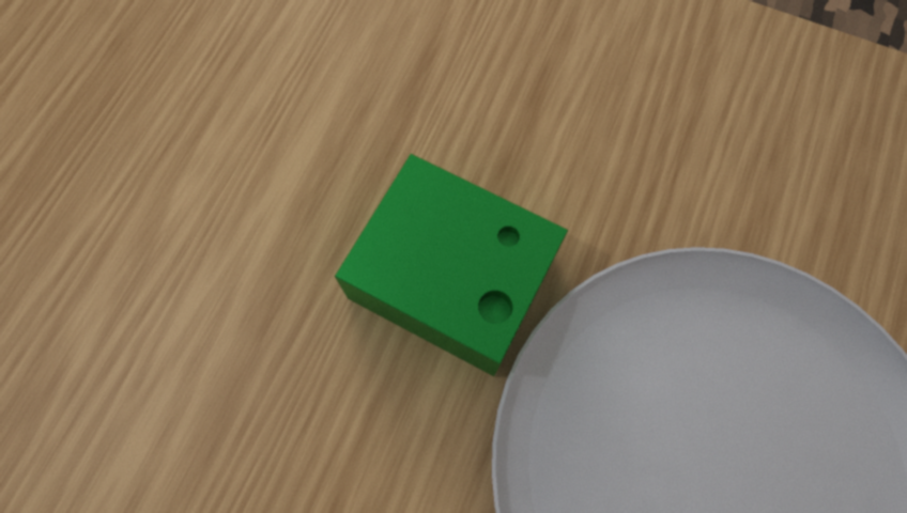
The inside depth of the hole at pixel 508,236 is 0.8cm.
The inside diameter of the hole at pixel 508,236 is 1.1cm.
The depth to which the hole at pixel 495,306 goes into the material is 1.2cm.
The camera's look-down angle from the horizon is 71 deg.
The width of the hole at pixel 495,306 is 1.7cm.
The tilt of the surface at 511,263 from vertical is 90 deg.
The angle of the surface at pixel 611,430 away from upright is 90 deg.
